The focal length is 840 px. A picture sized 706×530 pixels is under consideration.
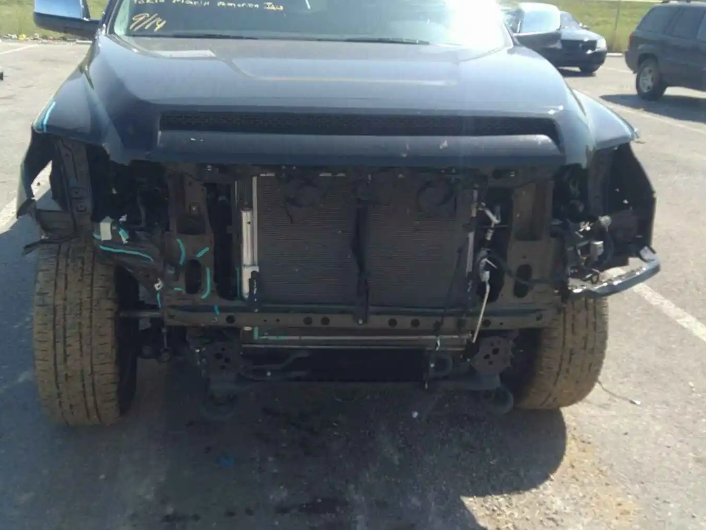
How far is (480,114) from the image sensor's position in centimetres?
257

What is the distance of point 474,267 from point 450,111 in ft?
1.83

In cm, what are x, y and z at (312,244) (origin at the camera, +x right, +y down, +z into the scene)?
(-13, -7, 275)

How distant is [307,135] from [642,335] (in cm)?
298

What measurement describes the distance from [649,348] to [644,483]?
1.38m

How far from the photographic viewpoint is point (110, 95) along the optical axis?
2684mm

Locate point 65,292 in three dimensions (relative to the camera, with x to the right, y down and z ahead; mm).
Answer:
(-1050, 101, 3039)

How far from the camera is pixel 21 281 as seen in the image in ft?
16.5

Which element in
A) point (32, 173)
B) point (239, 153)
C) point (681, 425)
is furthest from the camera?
point (681, 425)

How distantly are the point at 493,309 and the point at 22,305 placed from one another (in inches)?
117

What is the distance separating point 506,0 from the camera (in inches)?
916

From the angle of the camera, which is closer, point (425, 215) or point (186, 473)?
point (425, 215)

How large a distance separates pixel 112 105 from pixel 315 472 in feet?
5.23

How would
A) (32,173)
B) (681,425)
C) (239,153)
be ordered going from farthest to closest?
1. (681,425)
2. (32,173)
3. (239,153)

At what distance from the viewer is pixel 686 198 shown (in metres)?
7.74

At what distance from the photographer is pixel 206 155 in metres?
2.41

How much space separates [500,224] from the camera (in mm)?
2818

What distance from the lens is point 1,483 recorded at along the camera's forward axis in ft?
10.2

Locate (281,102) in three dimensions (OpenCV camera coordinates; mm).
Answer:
(-218, -492, 2524)

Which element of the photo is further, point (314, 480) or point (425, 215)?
point (314, 480)

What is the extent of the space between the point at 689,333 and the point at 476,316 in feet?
8.15

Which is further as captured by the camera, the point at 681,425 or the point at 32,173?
the point at 681,425

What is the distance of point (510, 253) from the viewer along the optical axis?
111 inches
